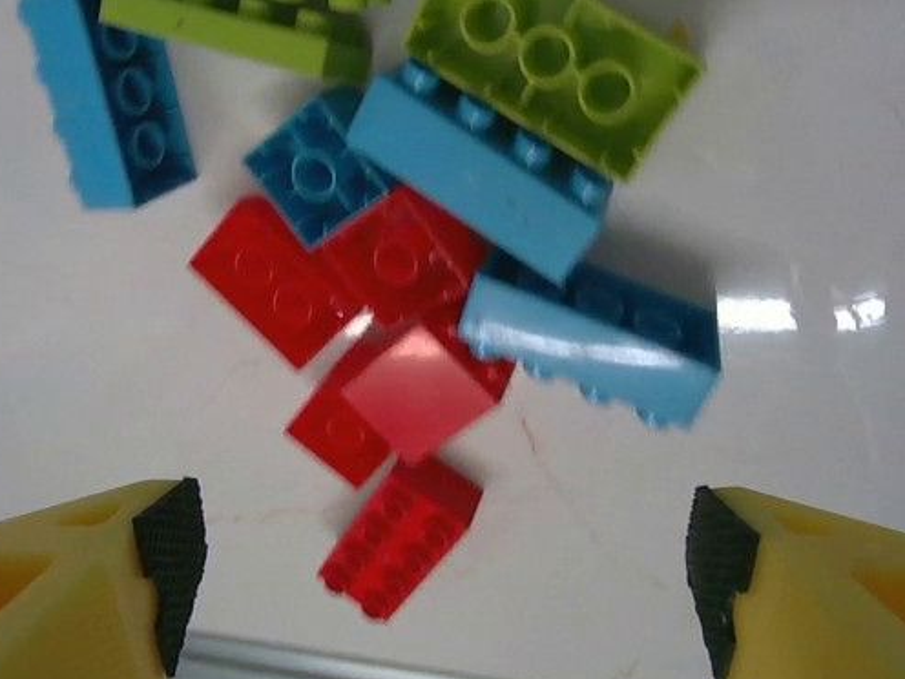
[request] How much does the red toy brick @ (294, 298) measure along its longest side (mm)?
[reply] Approximately 47 mm
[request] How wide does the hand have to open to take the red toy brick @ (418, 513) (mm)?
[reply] Approximately 32 mm
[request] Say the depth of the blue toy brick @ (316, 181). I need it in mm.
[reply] Approximately 197 mm
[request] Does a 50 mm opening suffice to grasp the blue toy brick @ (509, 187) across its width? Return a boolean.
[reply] True
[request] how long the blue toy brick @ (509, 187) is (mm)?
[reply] Approximately 63 mm
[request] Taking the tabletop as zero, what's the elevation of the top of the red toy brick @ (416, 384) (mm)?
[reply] Approximately 31 mm
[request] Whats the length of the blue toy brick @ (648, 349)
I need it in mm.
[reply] Approximately 62 mm
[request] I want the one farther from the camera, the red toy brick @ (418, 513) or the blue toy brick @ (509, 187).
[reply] The red toy brick
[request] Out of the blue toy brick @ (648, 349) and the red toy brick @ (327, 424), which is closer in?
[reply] The blue toy brick
